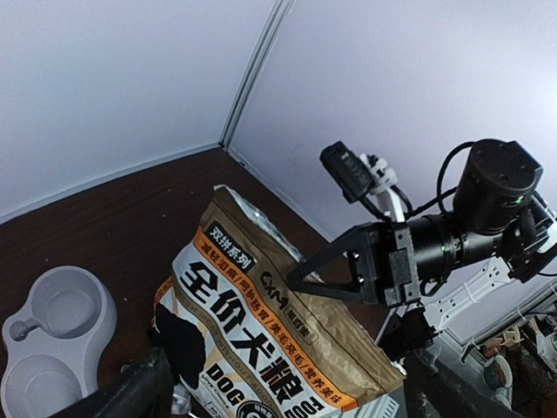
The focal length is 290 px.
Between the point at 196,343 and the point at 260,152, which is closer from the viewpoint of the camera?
the point at 196,343

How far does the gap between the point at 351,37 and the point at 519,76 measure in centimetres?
41.2

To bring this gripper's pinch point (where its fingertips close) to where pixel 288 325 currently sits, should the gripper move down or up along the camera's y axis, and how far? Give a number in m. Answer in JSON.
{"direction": "down", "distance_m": 0.047}

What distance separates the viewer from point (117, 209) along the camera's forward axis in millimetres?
577

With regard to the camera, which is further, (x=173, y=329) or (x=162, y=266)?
(x=162, y=266)

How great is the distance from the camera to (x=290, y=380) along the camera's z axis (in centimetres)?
25.6

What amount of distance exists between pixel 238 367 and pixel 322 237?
1.807 ft

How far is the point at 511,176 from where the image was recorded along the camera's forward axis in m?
0.17

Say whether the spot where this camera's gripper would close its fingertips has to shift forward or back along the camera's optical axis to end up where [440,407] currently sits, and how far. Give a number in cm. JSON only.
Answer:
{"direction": "back", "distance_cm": 2.7}

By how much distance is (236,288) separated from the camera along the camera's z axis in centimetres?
28.8

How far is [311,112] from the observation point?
2.500 feet

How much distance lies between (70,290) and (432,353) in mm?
834

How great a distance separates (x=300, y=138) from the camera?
2.653 ft

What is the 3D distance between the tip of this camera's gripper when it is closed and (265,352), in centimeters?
19.8

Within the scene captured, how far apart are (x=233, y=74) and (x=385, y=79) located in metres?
0.42

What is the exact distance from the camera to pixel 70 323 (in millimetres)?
369

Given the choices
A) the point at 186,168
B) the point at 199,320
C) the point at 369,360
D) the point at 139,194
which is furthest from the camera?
the point at 186,168

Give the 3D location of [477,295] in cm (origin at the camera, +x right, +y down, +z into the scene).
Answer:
(35.2, 14.4, 44.8)

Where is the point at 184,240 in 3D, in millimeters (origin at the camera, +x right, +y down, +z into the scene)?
(-217, 50, 604)

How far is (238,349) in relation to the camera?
0.938 feet

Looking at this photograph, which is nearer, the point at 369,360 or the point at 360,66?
the point at 369,360

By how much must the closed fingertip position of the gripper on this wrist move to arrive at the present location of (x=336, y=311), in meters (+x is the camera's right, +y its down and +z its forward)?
(0.043, 0.030, 0.154)

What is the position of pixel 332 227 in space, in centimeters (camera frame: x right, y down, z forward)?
(13.8, 3.0, 85.5)

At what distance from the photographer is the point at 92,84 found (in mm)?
450

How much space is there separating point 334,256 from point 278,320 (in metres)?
0.09

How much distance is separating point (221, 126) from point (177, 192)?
31.0 centimetres

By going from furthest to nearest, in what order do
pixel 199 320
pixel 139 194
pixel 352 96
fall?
pixel 352 96
pixel 139 194
pixel 199 320
